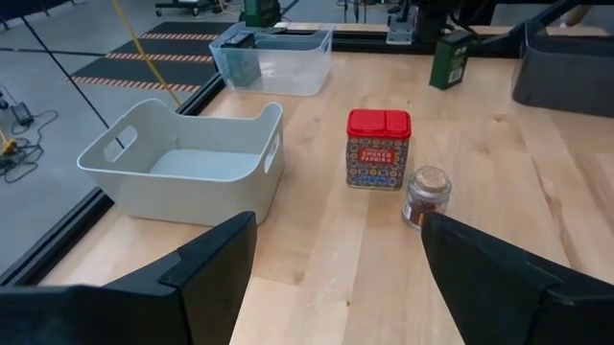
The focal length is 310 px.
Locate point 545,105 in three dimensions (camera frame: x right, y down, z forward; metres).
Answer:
(0.350, -0.104, 0.457)

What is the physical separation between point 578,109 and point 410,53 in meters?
0.303

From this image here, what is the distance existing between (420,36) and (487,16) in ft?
0.972

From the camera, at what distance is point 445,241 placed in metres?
0.090

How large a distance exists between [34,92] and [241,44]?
10.098 feet

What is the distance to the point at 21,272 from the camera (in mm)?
296

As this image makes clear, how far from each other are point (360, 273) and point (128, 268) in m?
0.229

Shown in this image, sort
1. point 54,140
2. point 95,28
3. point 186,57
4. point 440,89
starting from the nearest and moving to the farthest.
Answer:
point 440,89 → point 54,140 → point 186,57 → point 95,28

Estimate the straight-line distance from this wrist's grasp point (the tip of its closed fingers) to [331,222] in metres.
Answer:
0.226

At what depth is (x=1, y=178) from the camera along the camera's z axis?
5.921 ft

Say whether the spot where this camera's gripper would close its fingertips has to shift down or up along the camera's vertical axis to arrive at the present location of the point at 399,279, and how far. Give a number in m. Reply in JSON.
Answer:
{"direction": "down", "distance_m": 0.075}

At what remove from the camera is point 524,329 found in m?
0.063

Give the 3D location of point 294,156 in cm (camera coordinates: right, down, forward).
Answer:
(-2.1, -2.5, 41.8)

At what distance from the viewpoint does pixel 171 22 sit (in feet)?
12.118

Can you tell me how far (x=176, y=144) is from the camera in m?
0.432

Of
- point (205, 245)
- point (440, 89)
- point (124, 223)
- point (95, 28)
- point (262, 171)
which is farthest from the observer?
point (95, 28)

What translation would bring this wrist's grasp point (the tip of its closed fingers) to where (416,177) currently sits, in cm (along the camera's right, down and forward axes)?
(9.1, -1.7, 18.3)

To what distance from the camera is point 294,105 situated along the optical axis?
0.516m

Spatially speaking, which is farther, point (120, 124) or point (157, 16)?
point (157, 16)

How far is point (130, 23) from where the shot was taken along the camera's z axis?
12.372 ft

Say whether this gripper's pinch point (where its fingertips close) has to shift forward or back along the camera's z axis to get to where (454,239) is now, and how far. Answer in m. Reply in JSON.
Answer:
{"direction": "back", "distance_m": 0.024}

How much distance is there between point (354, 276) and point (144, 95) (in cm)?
260.9

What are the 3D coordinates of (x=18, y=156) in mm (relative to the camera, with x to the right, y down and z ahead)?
(-1848, -120, 1953)

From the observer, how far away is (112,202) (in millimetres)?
375

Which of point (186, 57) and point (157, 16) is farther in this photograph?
point (157, 16)

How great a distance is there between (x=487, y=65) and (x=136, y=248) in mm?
635

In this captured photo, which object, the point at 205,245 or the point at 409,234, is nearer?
the point at 205,245
